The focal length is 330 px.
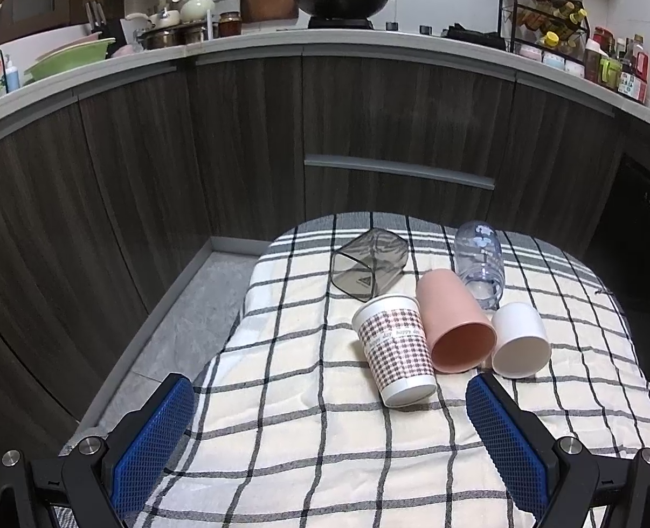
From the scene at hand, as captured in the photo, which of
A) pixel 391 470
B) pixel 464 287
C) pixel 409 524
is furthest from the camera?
pixel 464 287

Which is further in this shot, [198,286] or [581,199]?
[198,286]

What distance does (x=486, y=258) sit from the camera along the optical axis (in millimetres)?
383

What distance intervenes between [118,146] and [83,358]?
1.714ft

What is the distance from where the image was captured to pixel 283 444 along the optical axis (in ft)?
0.859

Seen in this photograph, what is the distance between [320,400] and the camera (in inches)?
11.77

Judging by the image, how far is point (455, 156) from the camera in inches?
35.00

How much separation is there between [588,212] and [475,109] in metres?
0.523

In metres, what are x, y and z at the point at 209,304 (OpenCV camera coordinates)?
(-0.390, 0.134, 1.068)

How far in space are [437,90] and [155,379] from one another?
1129 millimetres

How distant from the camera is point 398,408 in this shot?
0.293 m

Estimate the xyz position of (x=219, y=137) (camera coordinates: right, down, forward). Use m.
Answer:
(-0.346, -0.416, 0.995)

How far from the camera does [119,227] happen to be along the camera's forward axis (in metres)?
0.735

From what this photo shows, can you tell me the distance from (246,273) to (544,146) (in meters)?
1.095

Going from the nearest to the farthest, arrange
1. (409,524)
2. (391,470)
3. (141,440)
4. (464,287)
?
(141,440) < (409,524) < (391,470) < (464,287)

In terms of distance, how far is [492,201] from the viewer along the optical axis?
0.933 meters

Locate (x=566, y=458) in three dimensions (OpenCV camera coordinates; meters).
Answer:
(0.059, 0.046, 0.054)

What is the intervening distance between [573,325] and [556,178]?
685 millimetres

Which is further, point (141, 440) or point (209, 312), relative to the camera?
point (209, 312)

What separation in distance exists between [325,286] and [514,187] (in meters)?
0.791

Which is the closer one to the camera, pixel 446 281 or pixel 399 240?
pixel 446 281

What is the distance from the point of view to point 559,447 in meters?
0.058

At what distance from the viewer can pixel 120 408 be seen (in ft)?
2.385
